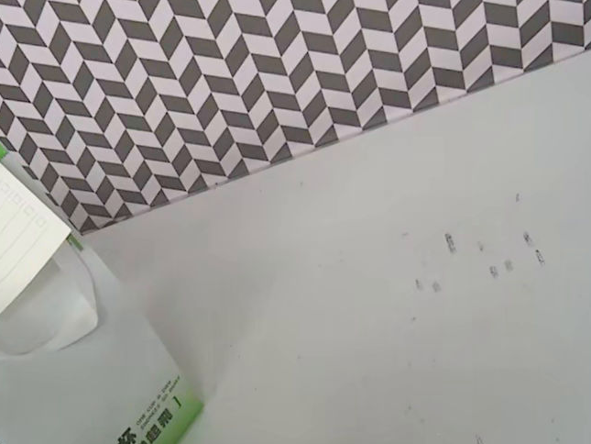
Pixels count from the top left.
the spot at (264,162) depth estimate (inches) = 25.6
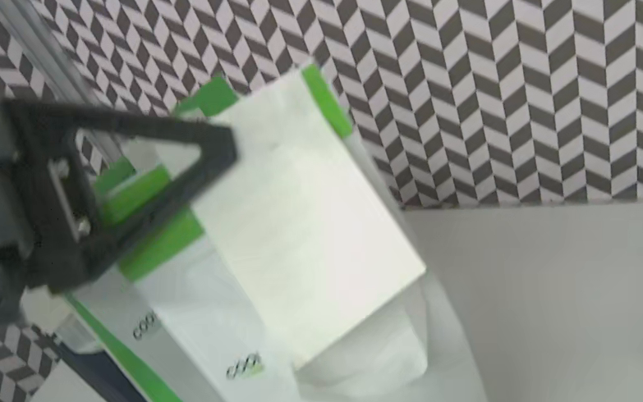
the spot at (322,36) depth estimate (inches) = 22.9
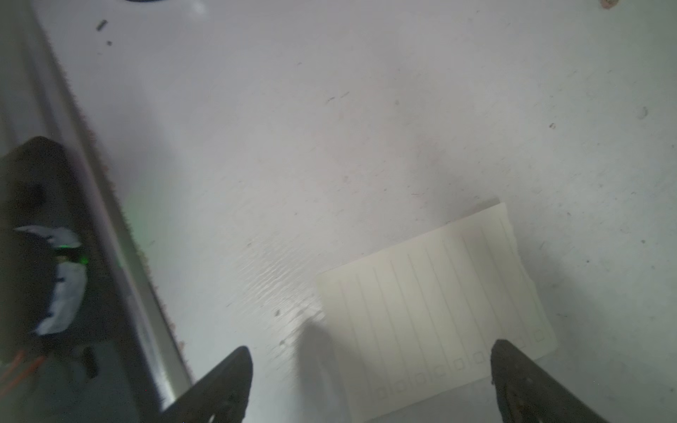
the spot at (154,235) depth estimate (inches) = 5.7
